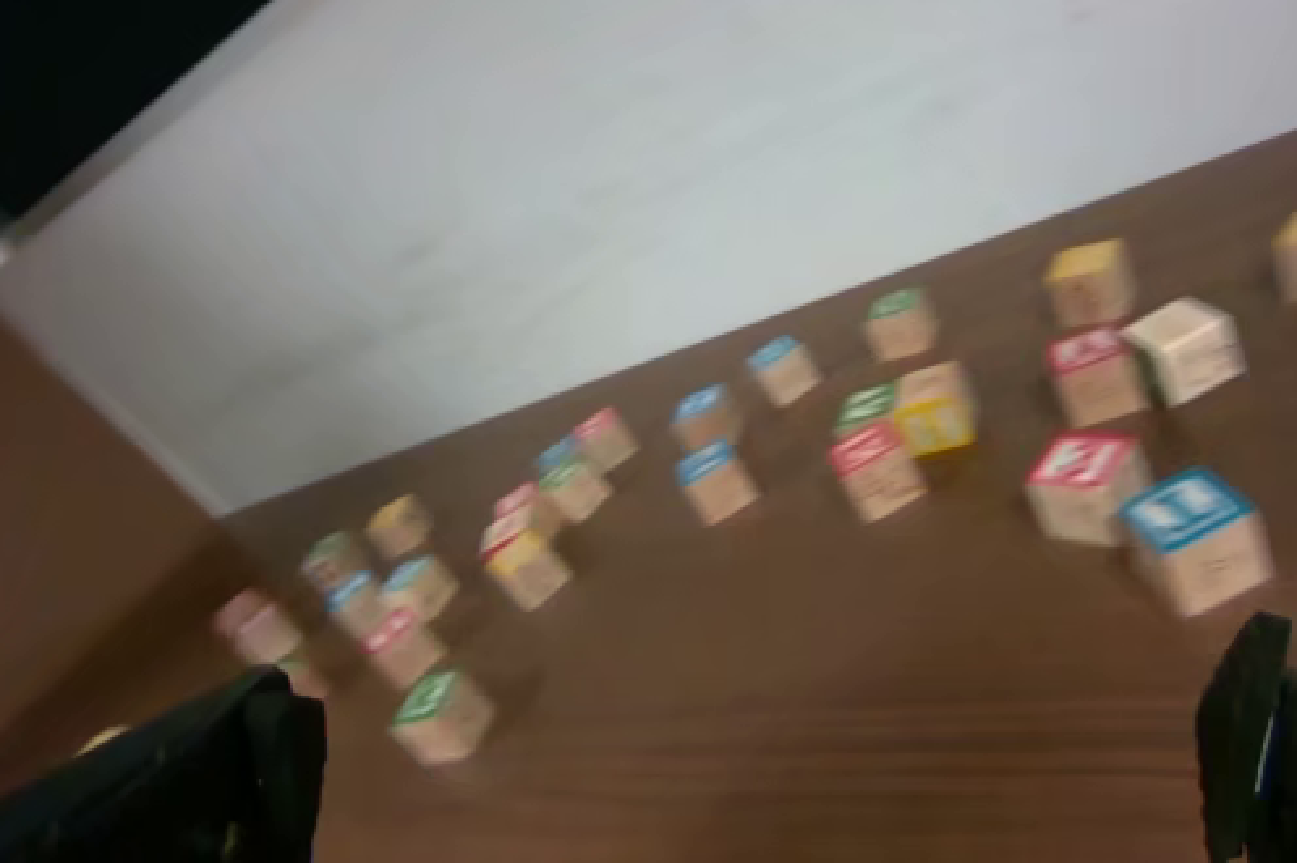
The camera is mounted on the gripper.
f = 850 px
Distance of the yellow-faced cube near 1089,281 from the lens? In cm, please. Roughly is fine. Say it as you would aloud. -> Forty-three centimetres
Distance of the blue-faced cube near 1193,521 from the lens? In cm, please. Roughly is fine. Say it as you would aloud. -> Twenty-seven centimetres
Determine whether the blue-faced cube near 1193,521 is narrower than 2 centimetres. Return a boolean. -> False
